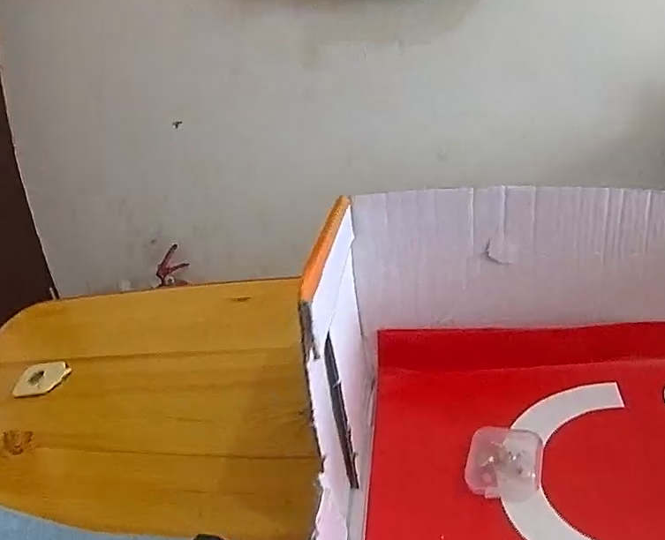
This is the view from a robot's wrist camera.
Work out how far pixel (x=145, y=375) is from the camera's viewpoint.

about 36.3 cm

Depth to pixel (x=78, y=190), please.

about 140.5 cm

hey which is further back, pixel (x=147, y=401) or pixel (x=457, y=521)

pixel (x=147, y=401)

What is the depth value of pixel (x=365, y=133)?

about 124.6 cm

